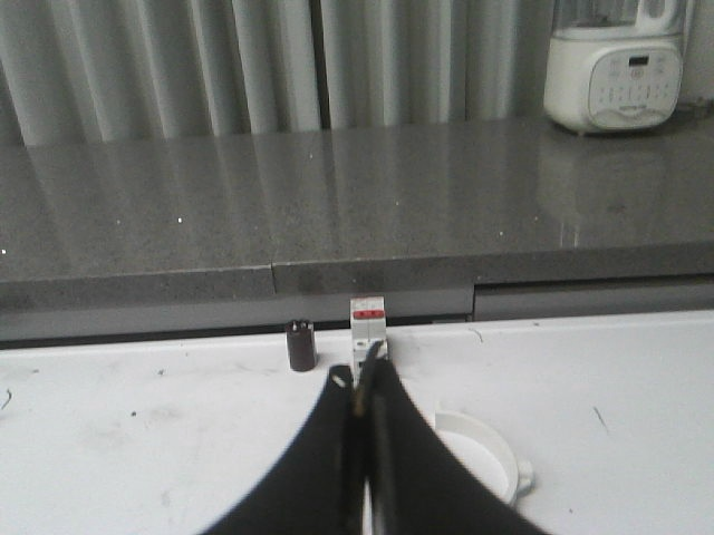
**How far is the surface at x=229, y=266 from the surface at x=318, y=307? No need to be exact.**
~11 cm

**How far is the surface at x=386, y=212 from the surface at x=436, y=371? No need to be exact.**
~23 cm

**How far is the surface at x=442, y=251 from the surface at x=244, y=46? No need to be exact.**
~74 cm

